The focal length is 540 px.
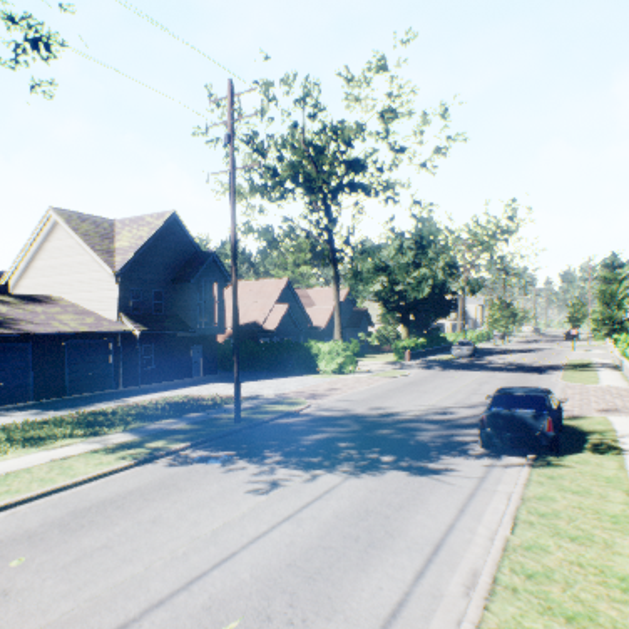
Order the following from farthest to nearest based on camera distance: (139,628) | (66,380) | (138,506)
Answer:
1. (66,380)
2. (138,506)
3. (139,628)

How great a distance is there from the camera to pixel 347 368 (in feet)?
124

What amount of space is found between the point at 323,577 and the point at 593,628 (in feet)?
10.6

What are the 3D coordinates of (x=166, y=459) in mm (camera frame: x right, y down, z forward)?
(-4105, 4015, 14082)

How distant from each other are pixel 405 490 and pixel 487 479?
2224 mm

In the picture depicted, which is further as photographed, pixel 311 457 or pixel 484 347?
pixel 484 347

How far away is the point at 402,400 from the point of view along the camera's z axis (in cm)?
2494

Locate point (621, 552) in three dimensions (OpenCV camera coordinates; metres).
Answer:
(4.53, 3.60, 8.35)

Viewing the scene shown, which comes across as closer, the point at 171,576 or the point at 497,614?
the point at 497,614

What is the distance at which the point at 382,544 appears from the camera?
867 cm

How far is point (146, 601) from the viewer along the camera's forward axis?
658cm

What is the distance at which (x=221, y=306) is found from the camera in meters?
38.6

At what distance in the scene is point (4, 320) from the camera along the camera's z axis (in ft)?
80.1

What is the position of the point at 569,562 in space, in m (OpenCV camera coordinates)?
(3.62, 3.61, 7.94)

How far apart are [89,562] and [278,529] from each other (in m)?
3.21

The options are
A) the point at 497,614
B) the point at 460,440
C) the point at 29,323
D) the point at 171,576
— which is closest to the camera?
the point at 497,614

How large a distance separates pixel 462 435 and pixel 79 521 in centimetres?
1200

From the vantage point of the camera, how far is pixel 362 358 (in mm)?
54926

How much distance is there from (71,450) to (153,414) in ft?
21.8

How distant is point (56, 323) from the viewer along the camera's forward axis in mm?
26514

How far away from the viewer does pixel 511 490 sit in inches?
461

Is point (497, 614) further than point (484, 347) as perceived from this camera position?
No

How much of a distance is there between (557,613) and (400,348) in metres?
44.0
